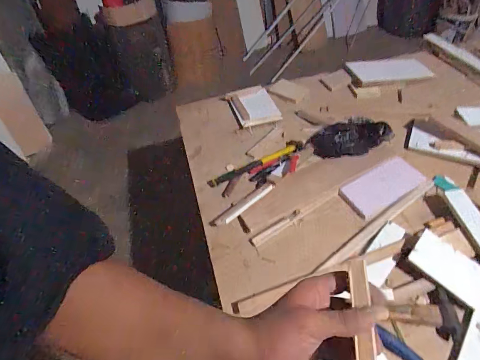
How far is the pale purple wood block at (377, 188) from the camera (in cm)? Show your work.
Edges: (352, 209), (412, 166)
Physical span ≈ 19.7 cm
Apparent span = √((412 − 352)² + (209 − 166)²) = 74 px
Focal length ≈ 320 px
Distance from the camera = focal length × physical span ÷ apparent span = 320 × 19.7 ÷ 74 = 85.2 cm
